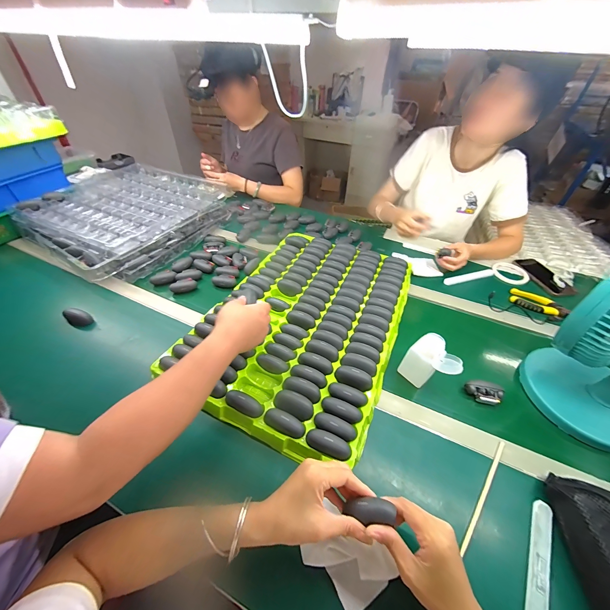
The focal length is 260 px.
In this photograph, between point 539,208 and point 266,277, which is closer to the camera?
point 266,277

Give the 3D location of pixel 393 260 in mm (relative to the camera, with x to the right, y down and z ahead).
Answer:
(252, -128, 751)

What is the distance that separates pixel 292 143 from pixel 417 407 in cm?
103.4

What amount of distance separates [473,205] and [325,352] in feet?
2.315

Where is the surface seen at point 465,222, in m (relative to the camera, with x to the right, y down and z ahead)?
(0.529, -0.271, 0.871)

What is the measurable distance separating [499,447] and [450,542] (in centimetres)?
23.0

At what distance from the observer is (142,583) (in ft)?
0.972

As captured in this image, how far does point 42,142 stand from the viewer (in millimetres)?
788

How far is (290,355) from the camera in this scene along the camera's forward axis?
52.5 cm

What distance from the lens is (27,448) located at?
261 mm

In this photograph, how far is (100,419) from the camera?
0.996ft

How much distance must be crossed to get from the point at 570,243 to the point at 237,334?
3.850 feet

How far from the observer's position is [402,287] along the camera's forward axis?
679mm

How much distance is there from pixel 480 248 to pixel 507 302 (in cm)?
23.9

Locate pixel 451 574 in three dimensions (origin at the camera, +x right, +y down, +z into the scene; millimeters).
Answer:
(145, 266, 260)

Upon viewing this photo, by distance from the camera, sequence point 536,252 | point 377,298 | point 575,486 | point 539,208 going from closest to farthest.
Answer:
1. point 575,486
2. point 377,298
3. point 536,252
4. point 539,208

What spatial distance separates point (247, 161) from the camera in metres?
1.103

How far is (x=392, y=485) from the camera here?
390mm

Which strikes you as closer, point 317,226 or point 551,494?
point 551,494

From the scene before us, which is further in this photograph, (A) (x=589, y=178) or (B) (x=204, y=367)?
(A) (x=589, y=178)

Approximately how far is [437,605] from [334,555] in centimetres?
11.6

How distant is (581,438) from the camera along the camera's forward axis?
0.443 meters

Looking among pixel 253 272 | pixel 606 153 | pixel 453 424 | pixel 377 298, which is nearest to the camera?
pixel 453 424
